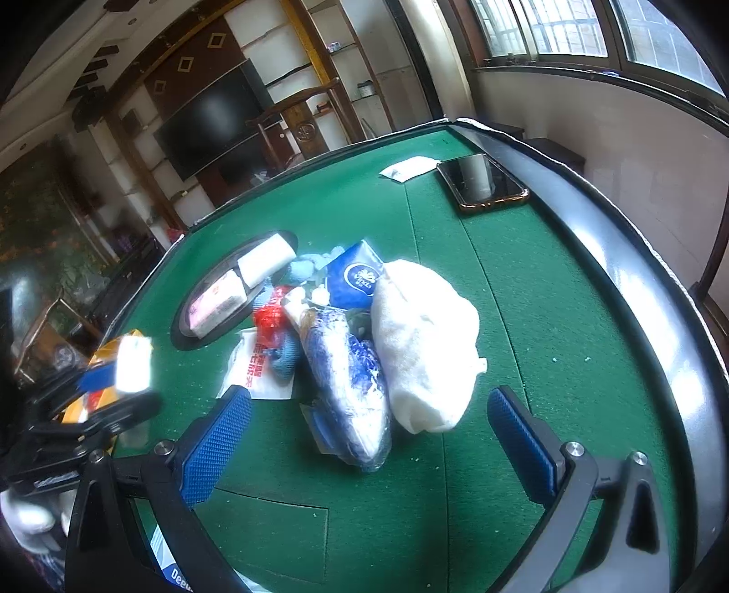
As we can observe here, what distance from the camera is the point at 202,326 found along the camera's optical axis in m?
0.273

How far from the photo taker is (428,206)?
0.959ft

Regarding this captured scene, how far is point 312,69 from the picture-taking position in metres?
1.617

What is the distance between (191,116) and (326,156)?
2.244 metres

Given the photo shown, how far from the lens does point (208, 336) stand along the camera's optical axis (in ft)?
0.914

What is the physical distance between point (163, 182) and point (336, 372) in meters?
3.312

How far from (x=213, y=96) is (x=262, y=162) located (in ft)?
2.708

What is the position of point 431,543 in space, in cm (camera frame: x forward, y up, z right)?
(9.3, -10.8, 3.0)

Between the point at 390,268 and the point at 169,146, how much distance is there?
296.9 cm

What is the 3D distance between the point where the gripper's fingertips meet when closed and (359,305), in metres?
0.062

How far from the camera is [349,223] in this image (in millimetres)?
331

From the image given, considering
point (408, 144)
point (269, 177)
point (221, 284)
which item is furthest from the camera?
point (269, 177)

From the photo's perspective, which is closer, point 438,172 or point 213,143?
point 438,172

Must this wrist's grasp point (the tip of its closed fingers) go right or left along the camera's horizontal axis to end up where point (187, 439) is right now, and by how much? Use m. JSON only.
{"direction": "left", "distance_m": 0.057}

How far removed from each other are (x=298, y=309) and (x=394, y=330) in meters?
0.073

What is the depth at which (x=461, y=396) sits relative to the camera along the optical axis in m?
0.106

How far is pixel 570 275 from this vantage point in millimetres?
161

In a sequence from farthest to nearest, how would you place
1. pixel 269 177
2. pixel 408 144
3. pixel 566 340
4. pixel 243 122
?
1. pixel 269 177
2. pixel 243 122
3. pixel 408 144
4. pixel 566 340

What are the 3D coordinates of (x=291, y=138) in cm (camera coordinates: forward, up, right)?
(207.8, 149.0, -65.1)

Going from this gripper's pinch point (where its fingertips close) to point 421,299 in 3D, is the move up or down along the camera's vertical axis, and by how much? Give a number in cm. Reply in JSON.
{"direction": "up", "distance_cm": 4.1}

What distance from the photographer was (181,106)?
1613mm

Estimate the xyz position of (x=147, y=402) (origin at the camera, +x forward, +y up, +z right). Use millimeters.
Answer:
(124, -57, -132)

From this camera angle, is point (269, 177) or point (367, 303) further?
point (269, 177)

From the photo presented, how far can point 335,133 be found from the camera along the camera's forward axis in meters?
2.065

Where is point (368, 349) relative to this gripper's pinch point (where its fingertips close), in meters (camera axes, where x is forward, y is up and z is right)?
(0.004, 0.017, 0.000)

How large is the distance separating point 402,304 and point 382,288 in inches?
0.72

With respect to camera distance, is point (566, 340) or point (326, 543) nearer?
point (326, 543)
